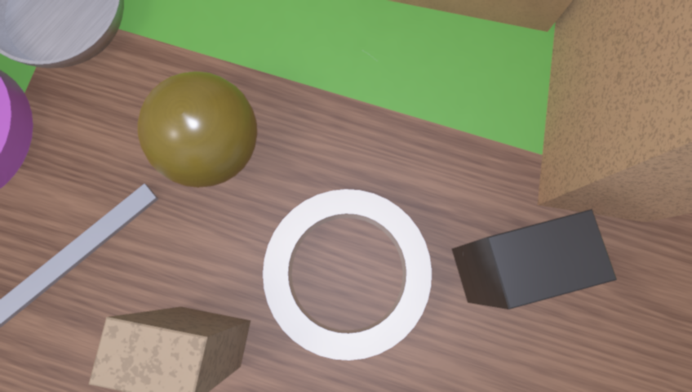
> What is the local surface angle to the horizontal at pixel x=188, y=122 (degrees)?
Approximately 10 deg
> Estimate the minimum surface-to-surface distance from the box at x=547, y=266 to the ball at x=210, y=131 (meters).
Approximately 0.15 m
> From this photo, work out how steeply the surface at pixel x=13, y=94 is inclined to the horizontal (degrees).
Approximately 90 deg
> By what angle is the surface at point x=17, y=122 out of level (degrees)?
Approximately 90 deg
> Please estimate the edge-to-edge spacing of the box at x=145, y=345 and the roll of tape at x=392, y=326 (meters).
Approximately 0.02 m
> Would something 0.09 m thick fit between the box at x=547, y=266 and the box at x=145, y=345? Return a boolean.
True
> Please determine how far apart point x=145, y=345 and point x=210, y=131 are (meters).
Approximately 0.12 m
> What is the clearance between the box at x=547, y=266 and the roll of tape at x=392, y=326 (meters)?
Approximately 0.02 m
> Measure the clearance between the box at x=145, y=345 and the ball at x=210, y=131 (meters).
Approximately 0.08 m
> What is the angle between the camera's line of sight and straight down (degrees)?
Approximately 10 deg
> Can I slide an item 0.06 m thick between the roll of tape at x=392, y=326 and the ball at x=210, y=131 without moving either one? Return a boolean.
False
